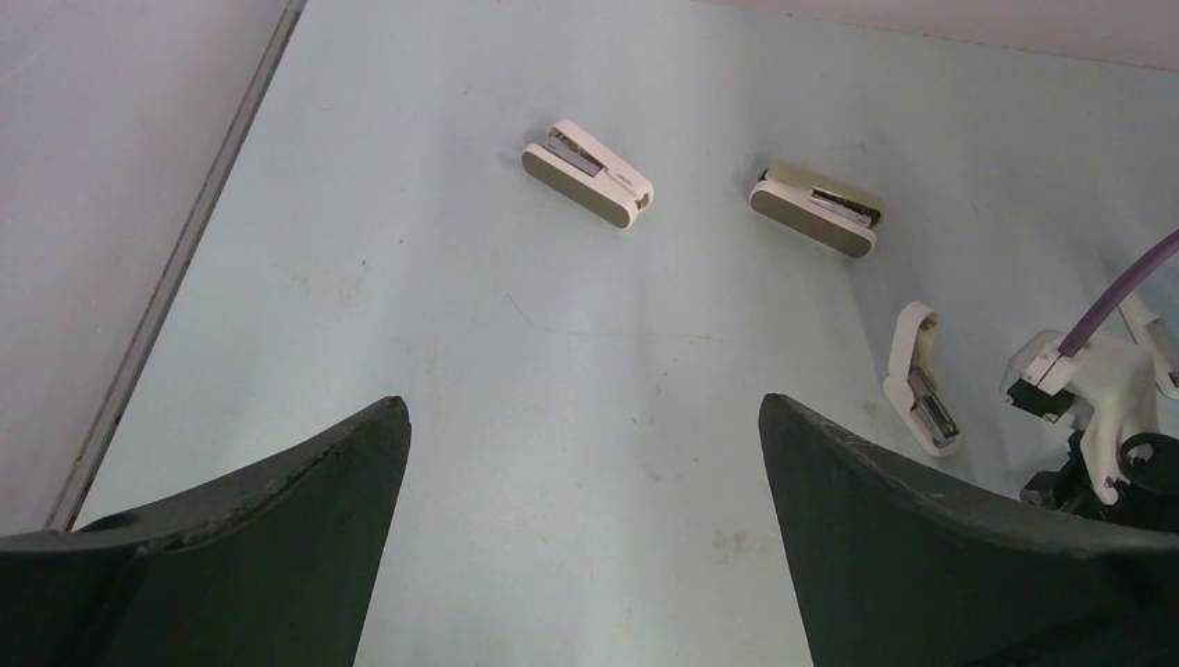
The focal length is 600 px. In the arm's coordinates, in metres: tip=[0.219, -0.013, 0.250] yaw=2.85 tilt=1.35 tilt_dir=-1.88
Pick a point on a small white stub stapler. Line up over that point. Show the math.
Small white stub stapler: at (574, 166)
Spot straight below the gripper: (553, 541)
Offset right in the picture ≈ 0.008 m
Offset up in the picture ≈ 0.278 m
Picture right, in the arm's axes = (cos(yaw), sin(yaw)) = (cos(2.85), sin(2.85)) = (-0.958, 0.287)
Picture up, in the arm's axes = (-sin(yaw), cos(yaw)) = (-0.287, -0.958)
Move = offset right × picture right + offset up × picture up = 0.008 × (-0.958, 0.287) + 0.278 × (-0.287, -0.958) = (-0.087, -0.264) m
Goal = tip + move = (0.219, -0.013) + (-0.087, -0.264) = (0.132, -0.277) m
Length of the move = √((-0.087)² + (-0.264)²) = 0.278 m
Lined up before moving (within 0.02 m)? 0.278 ≥ 0.02, so no
